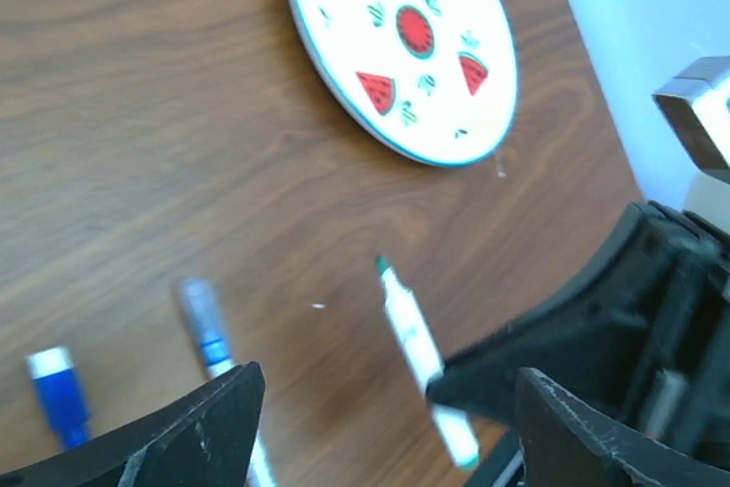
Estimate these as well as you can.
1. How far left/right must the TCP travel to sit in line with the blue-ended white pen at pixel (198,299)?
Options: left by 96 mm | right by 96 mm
left by 96 mm
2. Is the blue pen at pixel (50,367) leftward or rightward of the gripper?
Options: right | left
left
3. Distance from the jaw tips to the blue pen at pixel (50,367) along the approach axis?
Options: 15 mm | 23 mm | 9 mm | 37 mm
37 mm
